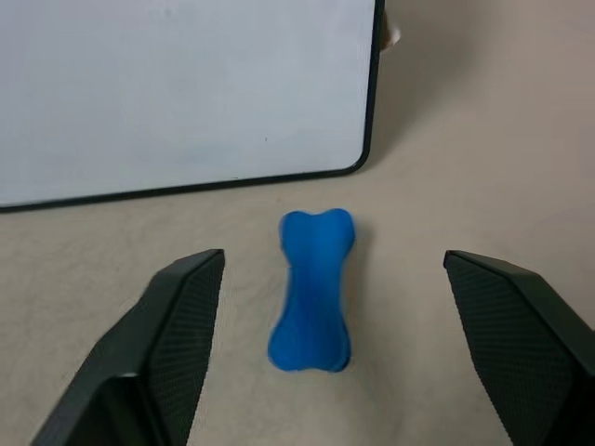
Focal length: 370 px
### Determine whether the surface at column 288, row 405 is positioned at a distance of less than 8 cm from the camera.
no

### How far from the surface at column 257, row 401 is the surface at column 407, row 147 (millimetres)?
They're about 165 mm apart.

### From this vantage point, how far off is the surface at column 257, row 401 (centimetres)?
Maybe 15.4 cm.

